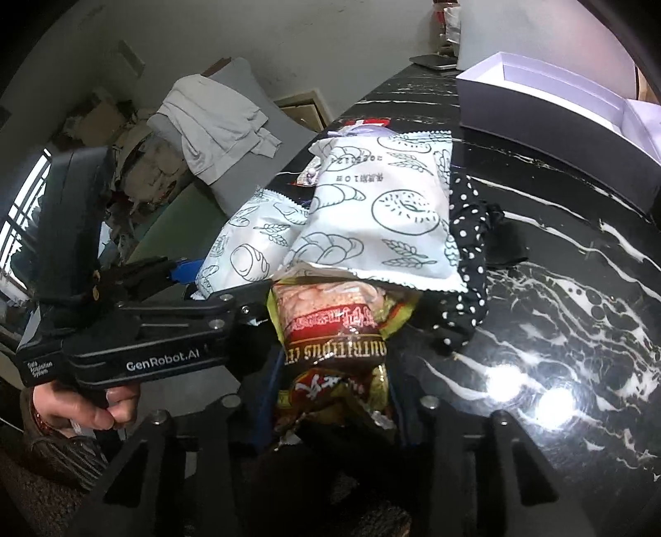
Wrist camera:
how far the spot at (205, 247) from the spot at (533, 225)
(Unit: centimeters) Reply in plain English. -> The real-world distance between the spot at (205, 247) and the spot at (533, 225) is approximately 100cm.
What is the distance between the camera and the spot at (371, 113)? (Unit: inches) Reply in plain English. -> The distance between the lens and the spot at (371, 113) is 11in.
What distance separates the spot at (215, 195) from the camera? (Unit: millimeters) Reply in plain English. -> The camera sees the spot at (215, 195) at a depth of 772mm.
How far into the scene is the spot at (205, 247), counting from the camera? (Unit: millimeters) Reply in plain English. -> The estimated depth of the spot at (205, 247) from the camera is 900mm.
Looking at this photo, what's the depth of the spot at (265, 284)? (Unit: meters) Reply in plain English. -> The camera is separated from the spot at (265, 284) by 0.15m.
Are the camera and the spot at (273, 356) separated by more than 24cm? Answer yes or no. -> no
